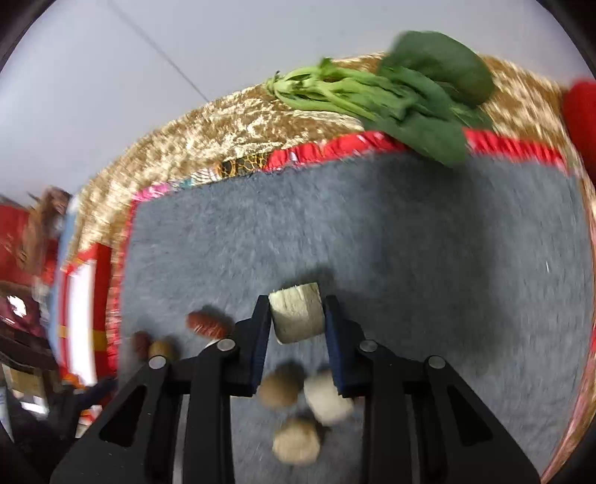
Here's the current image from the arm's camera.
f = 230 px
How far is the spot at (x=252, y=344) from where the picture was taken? 3.0 inches.
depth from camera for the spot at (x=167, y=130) 9.6 inches.
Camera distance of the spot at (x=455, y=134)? 3.6 inches.
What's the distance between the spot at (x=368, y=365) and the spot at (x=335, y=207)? 3.4 inches.
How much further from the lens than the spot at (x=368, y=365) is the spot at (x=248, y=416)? 2.0 inches.
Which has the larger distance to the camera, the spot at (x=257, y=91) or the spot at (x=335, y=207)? The spot at (x=257, y=91).
